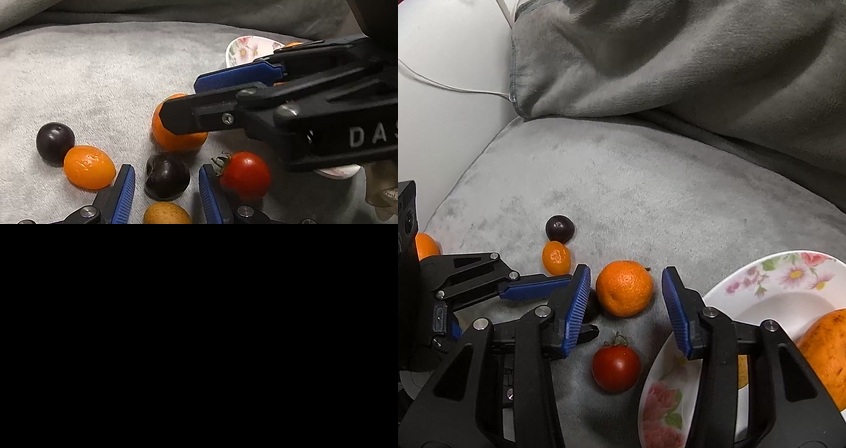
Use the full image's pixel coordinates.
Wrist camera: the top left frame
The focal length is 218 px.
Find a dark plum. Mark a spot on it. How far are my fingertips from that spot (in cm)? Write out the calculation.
Where the fingertips would meet: pixel (166, 171), depth ~ 13.1 cm
Dark plum: pixel (166, 175), depth ~ 11.3 cm
Forward = object depth - fingertip depth = 11.3 - 13.1 = -1.8 cm
Right of the fingertips ~ 0.0 cm
Down from the fingertips ~ -0.2 cm
Total distance = sqrt(forward**2 + right**2 + down**2) = sqrt((-1.8)**2 + 0.0**2 + (-0.2)**2) = 1.8 cm
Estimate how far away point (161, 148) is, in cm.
14.2
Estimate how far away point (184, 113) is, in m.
0.105
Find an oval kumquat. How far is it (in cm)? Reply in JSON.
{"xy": [89, 167], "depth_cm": 10.4}
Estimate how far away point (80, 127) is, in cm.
13.6
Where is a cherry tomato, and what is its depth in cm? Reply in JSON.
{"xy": [247, 174], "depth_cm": 11.8}
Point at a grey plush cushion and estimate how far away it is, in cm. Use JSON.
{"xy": [12, 91], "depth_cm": 13.7}
